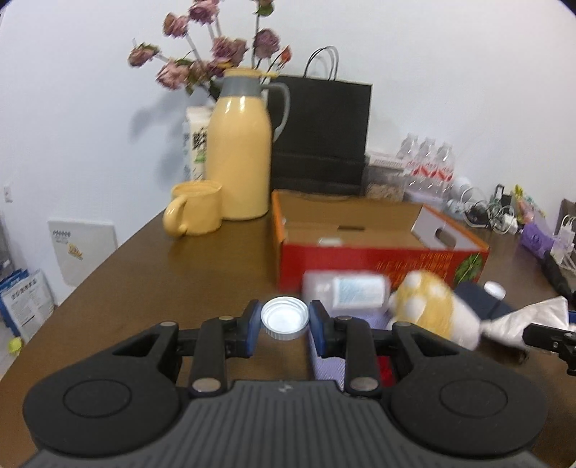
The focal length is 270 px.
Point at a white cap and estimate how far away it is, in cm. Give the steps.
Location: (284, 315)
Edges: (285, 296), (285, 340)
Size in pixels = 340 - 296 = 44 px
Physical size ≈ 2.3 cm
Depth = focal length × physical size / size in pixels = 270 × 2.3 / 44 = 14.1 cm
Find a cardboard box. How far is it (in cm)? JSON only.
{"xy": [319, 231], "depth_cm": 51.4}
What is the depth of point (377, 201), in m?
0.52
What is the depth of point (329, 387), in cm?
5.9
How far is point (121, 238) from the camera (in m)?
0.86
